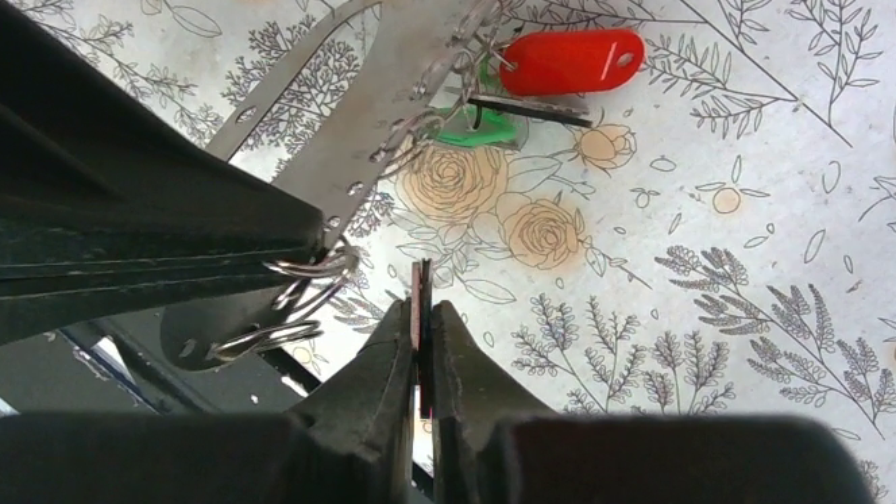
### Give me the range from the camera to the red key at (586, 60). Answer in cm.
Approx. 17.8 cm

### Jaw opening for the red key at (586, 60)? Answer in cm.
Approx. 1.8 cm

